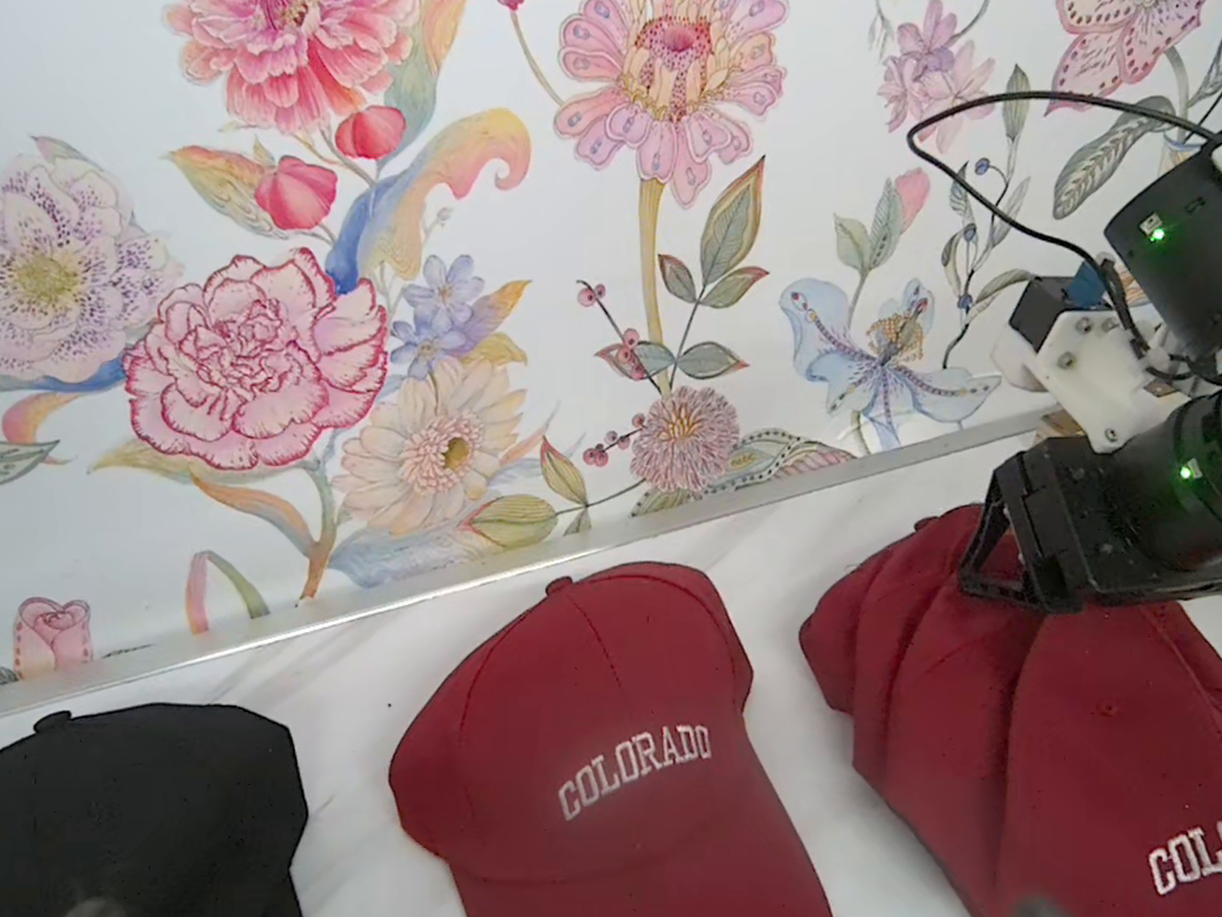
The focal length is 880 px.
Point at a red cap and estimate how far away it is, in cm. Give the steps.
Position in the image: (576, 777)
Endpoints: (464, 905), (757, 758)
Apparent span = sqrt((757 - 464)**2 + (905 - 758)**2) = 328 px
True span ~ 15.3 cm
Depth = focal length * true span / apparent span = 880 * 15.3 / 328 = 41.0 cm
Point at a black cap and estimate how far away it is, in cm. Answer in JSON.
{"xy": [141, 805], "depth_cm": 37.7}
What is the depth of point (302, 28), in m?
0.455
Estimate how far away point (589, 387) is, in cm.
61.4
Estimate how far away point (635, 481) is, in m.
0.662
